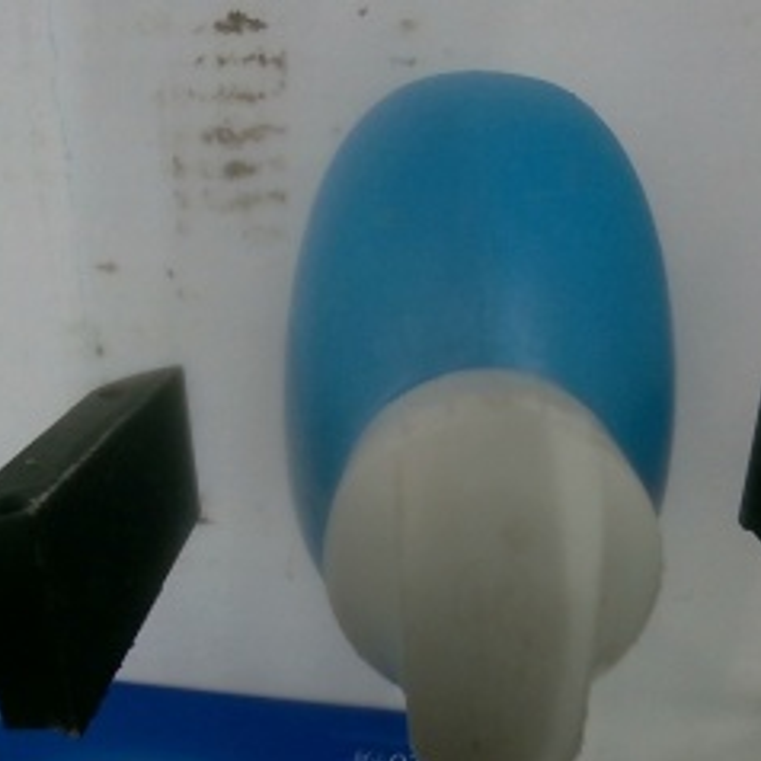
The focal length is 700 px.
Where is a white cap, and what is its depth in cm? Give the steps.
Location: (497, 551)
Endpoints: (397, 399), (584, 708)
Apparent size = √((584 − 397)² + (708 − 399)²) = 361 px
Physical size ≈ 3.0 cm
Distance = focal length × physical size / apparent size = 700 × 3.0 / 361 = 5.8 cm
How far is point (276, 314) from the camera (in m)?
0.251
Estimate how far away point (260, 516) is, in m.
0.276
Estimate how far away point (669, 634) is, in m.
0.283
